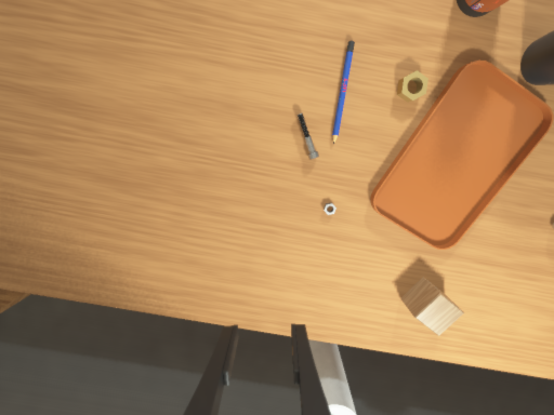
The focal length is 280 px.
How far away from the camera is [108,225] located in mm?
435

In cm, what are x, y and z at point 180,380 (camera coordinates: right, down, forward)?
(-19.3, 34.6, 55.3)

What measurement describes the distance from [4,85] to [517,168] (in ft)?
2.390

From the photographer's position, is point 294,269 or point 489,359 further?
point 489,359

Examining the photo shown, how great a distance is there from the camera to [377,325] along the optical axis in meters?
0.473

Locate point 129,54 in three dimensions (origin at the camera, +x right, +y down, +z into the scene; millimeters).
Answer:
(-200, -207, 376)

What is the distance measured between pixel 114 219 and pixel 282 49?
0.355 m

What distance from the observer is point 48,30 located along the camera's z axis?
370 millimetres

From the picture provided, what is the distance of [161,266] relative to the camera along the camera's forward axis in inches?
17.76

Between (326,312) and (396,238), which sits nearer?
(396,238)

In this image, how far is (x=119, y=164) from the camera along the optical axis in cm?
41.2

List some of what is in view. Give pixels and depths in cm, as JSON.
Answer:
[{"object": "cube", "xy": [431, 306], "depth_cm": 40.5}, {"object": "pen", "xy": [343, 89], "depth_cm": 37.5}, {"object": "nut", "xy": [329, 212], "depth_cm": 41.9}, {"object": "bolt", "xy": [307, 138], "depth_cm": 38.8}, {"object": "tray", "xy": [461, 155], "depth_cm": 40.0}]

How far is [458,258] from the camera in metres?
0.442

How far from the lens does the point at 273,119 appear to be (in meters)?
0.394

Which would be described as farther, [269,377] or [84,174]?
[269,377]

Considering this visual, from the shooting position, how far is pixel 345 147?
15.83 inches

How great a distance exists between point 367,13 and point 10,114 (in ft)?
1.684

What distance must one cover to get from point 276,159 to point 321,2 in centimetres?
20.9
